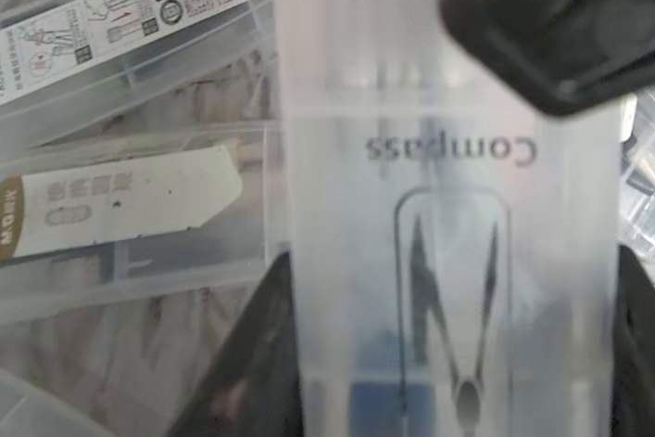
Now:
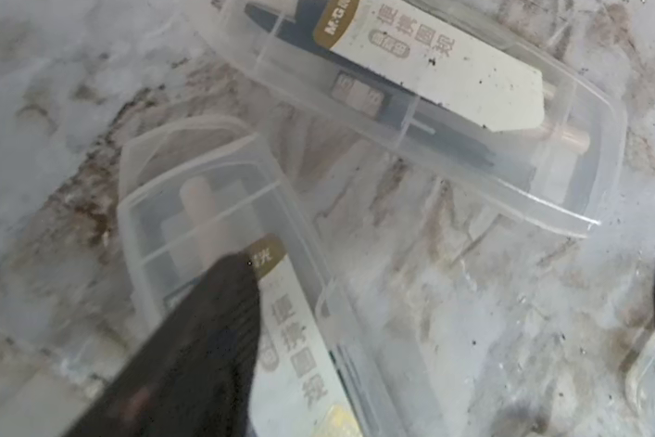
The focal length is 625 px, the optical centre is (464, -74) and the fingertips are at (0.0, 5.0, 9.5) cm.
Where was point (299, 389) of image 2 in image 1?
out of view
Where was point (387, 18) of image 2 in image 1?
[58, 194]
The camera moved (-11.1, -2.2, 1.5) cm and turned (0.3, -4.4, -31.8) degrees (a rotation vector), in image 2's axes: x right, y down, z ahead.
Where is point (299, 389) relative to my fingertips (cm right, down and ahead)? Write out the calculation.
Same point in image 1: out of view, so can't triangulate
Estimated depth ~ 16.1 cm
Right of the camera ~ -4.2 cm
Down from the camera ~ 11.1 cm
From the fingertips = (right, down, depth) - fingertips = (-4.2, 11.1, 16.1) - (0.0, 5.0, 9.5) = (-4.2, 6.1, 6.6) cm
Between the fingers? no
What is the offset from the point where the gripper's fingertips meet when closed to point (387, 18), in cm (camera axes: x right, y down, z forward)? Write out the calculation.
Same point in image 1: (58, 194)
Lens distortion: small
With the camera's turn undone = (58, 194) rotated by (-0.3, 4.4, 31.8) degrees = (45, -45)
Parallax in x = 45 - 387 = -342 px
Pixels from centre = 45 - 464 = -419 px
Depth = (focal length * move right - pixels from centre * move ahead) / parallax = (625 * (-11.1) - (-419) * 1.5) / (-342) = (-6937.5 - (-628.5)) / (-342) = -6309 / (-342) = 18.4 cm
Right of the camera ~ -2.3 cm
Down from the camera ~ 2.5 cm
From the fingertips = (right, down, depth) - fingertips = (-2.3, 2.5, 18.4) - (0.0, 5.0, 9.5) = (-2.3, -2.5, 8.9) cm
Between the fingers? no
